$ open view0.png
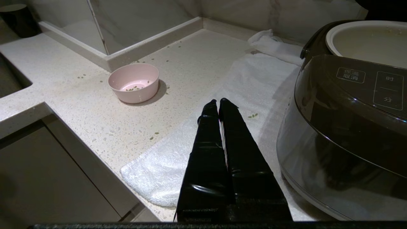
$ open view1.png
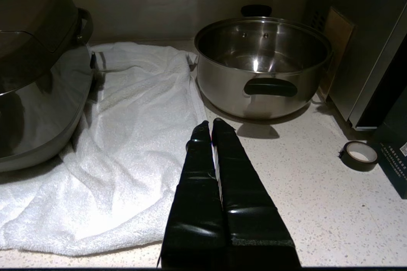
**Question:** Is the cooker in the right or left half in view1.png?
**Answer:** left

